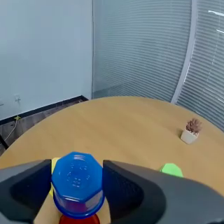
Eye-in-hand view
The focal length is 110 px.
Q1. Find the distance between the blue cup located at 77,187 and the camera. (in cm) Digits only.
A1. 9

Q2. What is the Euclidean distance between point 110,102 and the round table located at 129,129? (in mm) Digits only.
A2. 186

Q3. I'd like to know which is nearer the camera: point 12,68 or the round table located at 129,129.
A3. round table located at 129,129

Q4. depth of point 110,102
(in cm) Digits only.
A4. 52

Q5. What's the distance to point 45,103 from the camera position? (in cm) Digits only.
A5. 143

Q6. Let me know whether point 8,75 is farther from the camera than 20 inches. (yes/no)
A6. Yes.

